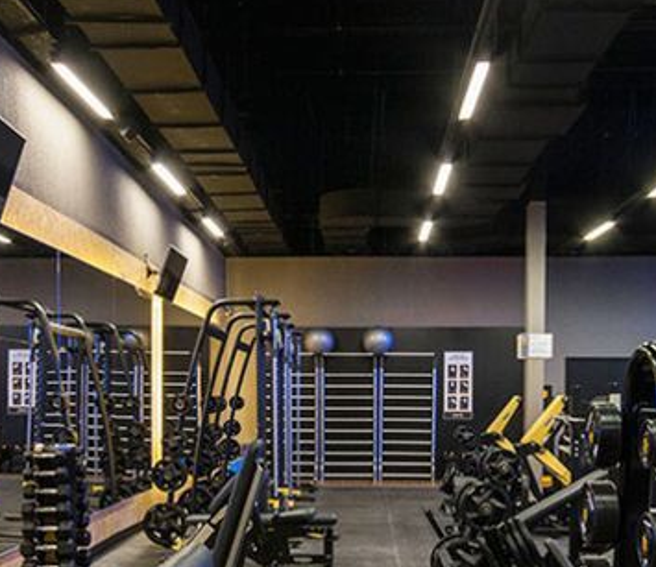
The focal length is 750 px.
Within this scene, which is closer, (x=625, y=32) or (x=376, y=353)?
(x=625, y=32)

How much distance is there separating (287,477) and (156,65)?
12.7 feet

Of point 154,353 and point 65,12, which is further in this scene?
point 154,353

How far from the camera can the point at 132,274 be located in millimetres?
7241

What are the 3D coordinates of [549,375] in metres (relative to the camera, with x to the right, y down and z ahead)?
(3.48, 1.48, 11.67)

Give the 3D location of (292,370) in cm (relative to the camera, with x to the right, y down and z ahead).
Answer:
(-39, 99, 833)

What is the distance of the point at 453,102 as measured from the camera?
23.6ft

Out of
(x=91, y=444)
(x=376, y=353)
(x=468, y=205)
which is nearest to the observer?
(x=91, y=444)

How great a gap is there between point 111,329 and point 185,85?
2314 mm

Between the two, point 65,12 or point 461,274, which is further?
point 461,274

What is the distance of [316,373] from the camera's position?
10.9 meters

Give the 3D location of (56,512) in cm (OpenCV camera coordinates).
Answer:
(-115, 97, 306)

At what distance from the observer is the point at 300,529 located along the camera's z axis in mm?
5128

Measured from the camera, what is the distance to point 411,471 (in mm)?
11075

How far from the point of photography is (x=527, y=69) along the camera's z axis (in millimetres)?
5406

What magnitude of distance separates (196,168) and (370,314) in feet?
15.9

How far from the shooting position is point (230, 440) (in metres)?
6.58

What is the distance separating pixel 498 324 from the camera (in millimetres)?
11592

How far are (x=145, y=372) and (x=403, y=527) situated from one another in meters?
3.14

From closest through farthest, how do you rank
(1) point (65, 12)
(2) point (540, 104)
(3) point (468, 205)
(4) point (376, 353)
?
(1) point (65, 12) → (2) point (540, 104) → (3) point (468, 205) → (4) point (376, 353)

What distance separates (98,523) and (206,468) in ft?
3.31

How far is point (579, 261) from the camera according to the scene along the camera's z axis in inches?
473

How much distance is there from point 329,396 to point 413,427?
1.36 meters
